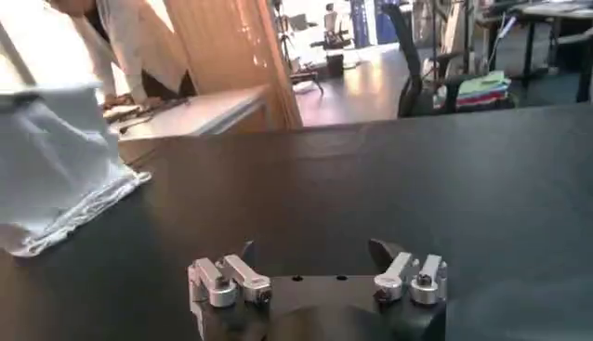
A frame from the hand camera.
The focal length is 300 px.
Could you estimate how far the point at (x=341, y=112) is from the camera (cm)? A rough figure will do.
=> Approx. 342 centimeters
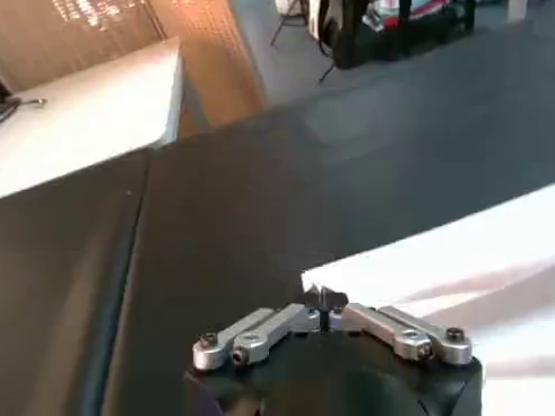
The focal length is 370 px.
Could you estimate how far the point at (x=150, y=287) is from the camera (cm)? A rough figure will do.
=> Approx. 35 centimeters
